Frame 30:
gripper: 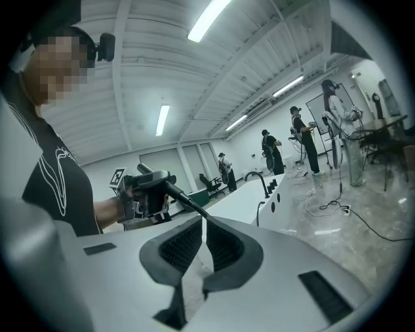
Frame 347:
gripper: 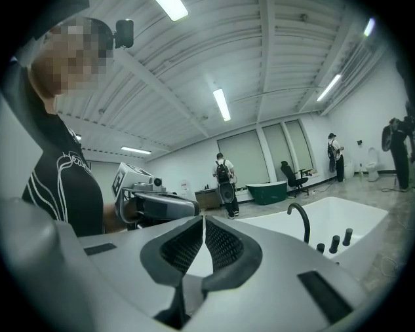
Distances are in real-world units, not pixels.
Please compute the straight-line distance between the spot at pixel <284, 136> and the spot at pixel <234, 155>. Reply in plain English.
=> The direct distance between the spot at pixel <284, 136> and the spot at pixel <234, 155> works out to 202 cm.
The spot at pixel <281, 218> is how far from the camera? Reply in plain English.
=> The z-distance from the camera to the spot at pixel <281, 218> is 74 cm.
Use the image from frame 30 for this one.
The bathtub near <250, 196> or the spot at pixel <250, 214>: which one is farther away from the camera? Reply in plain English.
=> Between the bathtub near <250, 196> and the spot at pixel <250, 214>, the object deeper in the scene is the bathtub near <250, 196>.
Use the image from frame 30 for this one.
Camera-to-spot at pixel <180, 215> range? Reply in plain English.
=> The depth of the spot at pixel <180, 215> is 310 cm.
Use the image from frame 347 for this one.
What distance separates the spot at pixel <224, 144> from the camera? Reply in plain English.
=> Along the camera's viewing axis, the spot at pixel <224, 144> is 374 cm out.
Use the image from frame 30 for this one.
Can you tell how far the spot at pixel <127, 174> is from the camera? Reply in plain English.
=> The z-distance from the camera to the spot at pixel <127, 174> is 23 cm.
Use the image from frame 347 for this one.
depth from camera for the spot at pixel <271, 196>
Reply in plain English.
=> Relative to the camera, the spot at pixel <271, 196> sits at a depth of 247 cm.
